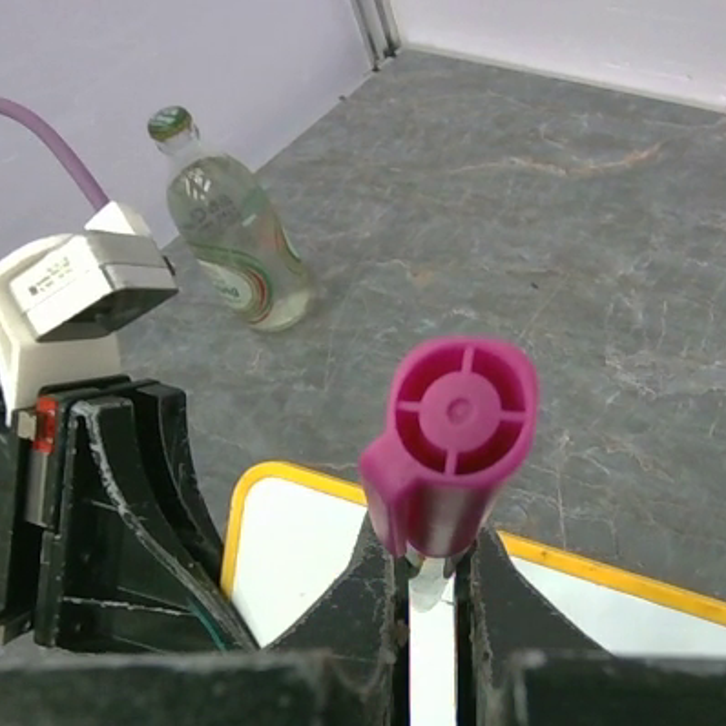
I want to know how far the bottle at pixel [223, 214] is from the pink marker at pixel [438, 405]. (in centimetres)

45.4 cm

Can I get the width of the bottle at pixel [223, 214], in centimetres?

6.2 cm

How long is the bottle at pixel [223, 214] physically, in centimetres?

16.9 cm

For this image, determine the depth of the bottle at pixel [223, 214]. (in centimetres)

46.9 cm

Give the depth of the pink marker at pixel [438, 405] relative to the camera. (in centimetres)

6.4 cm

